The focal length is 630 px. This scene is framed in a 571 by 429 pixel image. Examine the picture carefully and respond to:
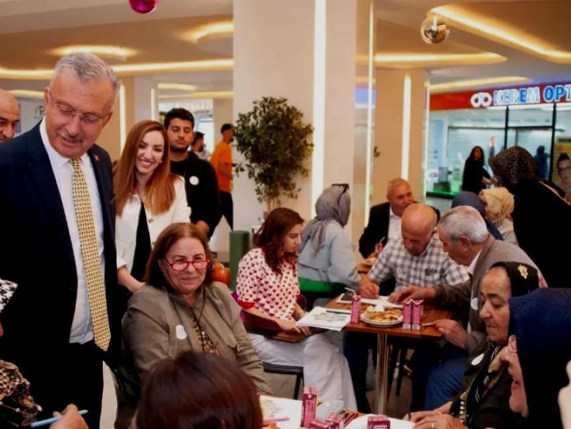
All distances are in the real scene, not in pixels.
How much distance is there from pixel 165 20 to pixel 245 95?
2.91 m

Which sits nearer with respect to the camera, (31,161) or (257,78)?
(31,161)

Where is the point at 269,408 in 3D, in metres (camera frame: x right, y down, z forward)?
(-0.06, 0.68, 2.19)

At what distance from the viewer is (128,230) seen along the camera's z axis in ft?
9.71

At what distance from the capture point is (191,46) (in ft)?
37.3

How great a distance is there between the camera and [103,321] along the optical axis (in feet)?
6.72

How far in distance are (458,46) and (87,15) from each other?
638 centimetres

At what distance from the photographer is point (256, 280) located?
3665mm

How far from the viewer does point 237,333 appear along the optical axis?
2.73 meters

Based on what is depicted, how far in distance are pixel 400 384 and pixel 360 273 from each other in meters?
0.92

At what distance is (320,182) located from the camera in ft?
22.2

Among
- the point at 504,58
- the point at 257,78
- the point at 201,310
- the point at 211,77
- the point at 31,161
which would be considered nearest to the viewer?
the point at 31,161

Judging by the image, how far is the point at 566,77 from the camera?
13.3 metres

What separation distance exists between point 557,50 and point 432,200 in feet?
21.7

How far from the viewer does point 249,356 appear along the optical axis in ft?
8.91

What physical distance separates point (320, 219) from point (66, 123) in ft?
8.68

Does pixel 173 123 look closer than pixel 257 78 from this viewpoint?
Yes

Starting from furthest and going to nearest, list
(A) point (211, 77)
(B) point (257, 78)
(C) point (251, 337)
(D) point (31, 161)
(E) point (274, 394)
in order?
(A) point (211, 77), (B) point (257, 78), (E) point (274, 394), (C) point (251, 337), (D) point (31, 161)

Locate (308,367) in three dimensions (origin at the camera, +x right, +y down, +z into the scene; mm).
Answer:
(124, 836, 3450)

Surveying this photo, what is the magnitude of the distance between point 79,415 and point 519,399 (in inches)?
52.7

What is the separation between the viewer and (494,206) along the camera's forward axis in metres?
4.50

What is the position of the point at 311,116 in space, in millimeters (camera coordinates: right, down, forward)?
(269, -1036, 6702)

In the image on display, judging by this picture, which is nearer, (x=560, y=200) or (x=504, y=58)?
(x=560, y=200)
